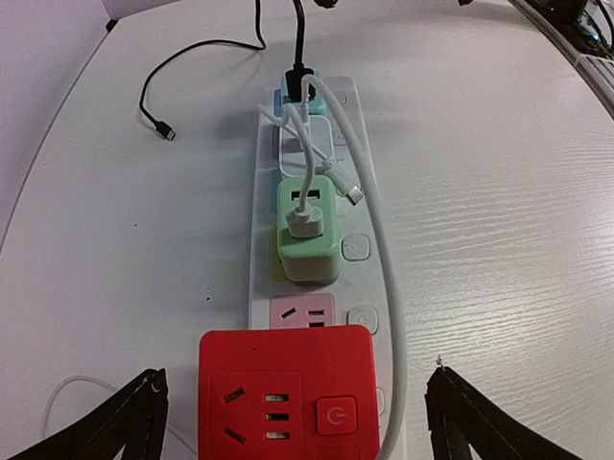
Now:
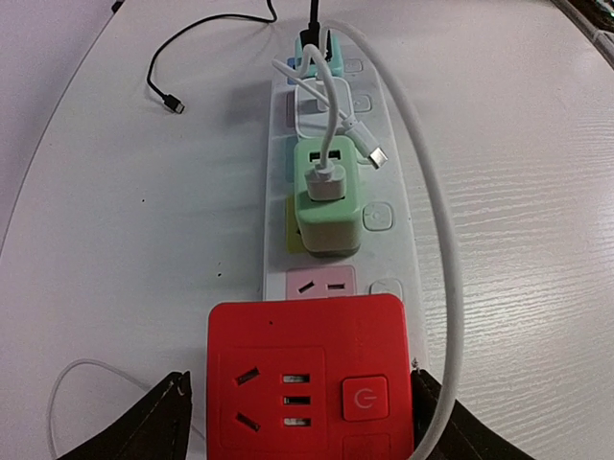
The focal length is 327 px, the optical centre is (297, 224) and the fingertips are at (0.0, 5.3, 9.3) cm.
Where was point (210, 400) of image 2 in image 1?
[201, 415]
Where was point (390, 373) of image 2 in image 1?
[359, 394]
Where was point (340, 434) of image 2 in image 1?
[315, 446]
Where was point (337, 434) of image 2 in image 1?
[312, 446]
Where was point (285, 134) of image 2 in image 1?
[270, 167]
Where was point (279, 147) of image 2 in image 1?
[265, 179]
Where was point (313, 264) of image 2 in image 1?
[295, 291]
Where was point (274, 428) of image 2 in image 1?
[258, 441]
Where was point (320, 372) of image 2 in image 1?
[297, 392]
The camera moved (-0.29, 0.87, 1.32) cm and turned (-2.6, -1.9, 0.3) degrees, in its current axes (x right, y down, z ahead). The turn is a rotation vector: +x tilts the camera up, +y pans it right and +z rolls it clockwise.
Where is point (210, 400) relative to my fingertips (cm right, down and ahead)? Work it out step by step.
Match in image 1: (201, 415)
Lens distortion: too large to triangulate
Depth ≈ 8.4 cm
Right of the camera ≈ -2.5 cm
Down from the camera ≈ 5.1 cm
From the fingertips = (right, down, depth) - fingertips = (-2.5, 5.1, 8.4) - (0.0, 5.3, 9.3) = (-2.5, -0.2, -0.9) cm
Would the fingertips close on that exact spot? maybe
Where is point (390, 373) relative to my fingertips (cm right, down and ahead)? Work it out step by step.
Match in image 1: (359, 394)
Lens distortion: too large to triangulate
Depth ≈ 8.1 cm
Right of the camera ≈ 2.6 cm
Down from the camera ≈ 4.1 cm
From the fingertips = (right, down, depth) - fingertips = (2.6, 4.1, 8.1) - (0.0, 5.3, 9.3) = (2.6, -1.2, -1.2) cm
Would the fingertips close on that exact spot? maybe
